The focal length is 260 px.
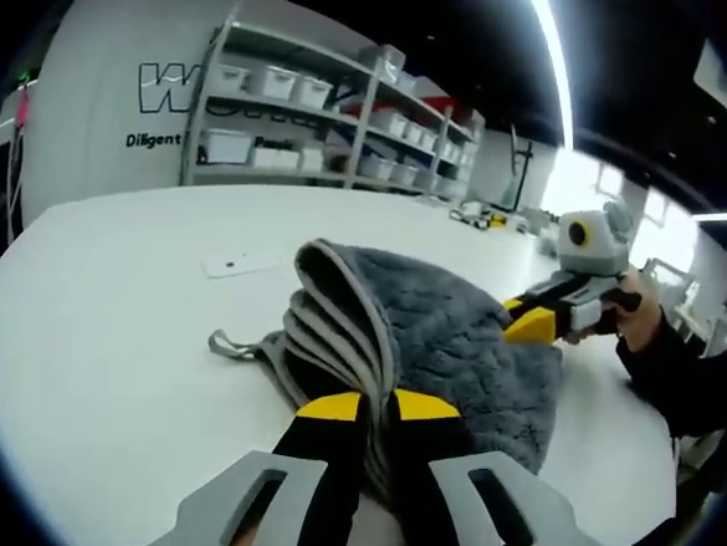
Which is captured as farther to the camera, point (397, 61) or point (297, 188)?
point (397, 61)

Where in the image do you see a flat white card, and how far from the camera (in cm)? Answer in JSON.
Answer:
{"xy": [237, 266], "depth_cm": 30.4}

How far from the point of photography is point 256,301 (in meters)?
0.250

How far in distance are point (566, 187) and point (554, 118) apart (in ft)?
4.917

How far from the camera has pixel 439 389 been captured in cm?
12.4

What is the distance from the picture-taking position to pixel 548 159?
4309 millimetres

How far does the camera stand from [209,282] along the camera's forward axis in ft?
0.840

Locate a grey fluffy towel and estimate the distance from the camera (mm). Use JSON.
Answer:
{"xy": [461, 333], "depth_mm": 150}

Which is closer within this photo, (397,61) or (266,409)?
(266,409)

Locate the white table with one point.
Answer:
(107, 340)

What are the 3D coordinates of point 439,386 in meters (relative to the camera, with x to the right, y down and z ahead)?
(0.039, 0.059, 0.125)

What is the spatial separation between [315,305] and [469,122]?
5.623 meters

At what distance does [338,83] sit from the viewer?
8.122 ft

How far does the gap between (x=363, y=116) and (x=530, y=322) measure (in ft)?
8.482

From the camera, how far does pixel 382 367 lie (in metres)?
0.115

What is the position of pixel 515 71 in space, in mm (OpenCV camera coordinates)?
(2368, -3225, 2736)

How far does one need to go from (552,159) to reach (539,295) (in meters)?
6.123

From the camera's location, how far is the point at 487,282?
0.453 m

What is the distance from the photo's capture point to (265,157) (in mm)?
2095

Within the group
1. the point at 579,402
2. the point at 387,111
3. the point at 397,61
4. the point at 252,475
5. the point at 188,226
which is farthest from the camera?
the point at 387,111
